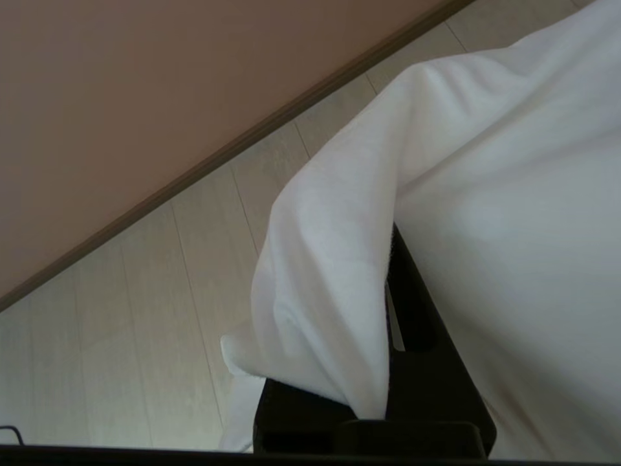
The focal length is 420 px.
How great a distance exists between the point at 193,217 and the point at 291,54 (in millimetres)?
465

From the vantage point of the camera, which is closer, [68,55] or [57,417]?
[68,55]

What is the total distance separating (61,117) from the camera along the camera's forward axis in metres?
0.768

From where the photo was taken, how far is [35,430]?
1.156m

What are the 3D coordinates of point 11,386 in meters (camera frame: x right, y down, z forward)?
(-0.908, 0.465, 1.258)

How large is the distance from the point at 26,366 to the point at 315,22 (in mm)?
1260

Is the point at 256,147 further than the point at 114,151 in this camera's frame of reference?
Yes

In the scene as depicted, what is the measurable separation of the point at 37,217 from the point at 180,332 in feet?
1.413

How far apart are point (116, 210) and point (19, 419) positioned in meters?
0.704

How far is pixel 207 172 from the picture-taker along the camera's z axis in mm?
1069

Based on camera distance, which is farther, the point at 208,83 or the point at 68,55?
the point at 208,83

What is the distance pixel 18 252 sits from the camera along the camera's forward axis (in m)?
1.081

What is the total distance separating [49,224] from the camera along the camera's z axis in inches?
40.18

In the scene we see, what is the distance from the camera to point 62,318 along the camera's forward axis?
1.218 metres

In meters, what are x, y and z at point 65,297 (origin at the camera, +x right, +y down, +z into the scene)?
(-0.725, 0.191, 1.236)

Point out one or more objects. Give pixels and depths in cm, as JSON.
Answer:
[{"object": "floor", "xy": [156, 310], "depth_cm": 104.3}]

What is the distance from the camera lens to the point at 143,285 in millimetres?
1085

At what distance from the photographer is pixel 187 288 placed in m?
1.016
